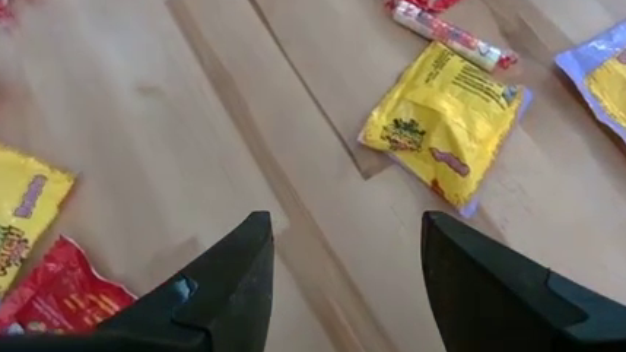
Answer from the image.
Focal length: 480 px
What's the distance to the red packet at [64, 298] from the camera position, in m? About 0.220 m from the camera.
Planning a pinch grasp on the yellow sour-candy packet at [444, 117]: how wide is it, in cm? It's about 6.3 cm across.
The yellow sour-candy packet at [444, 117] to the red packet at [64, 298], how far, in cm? Best guess: 20.0 cm.
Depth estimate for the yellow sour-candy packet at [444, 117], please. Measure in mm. It's roughly 233 mm from the lens.
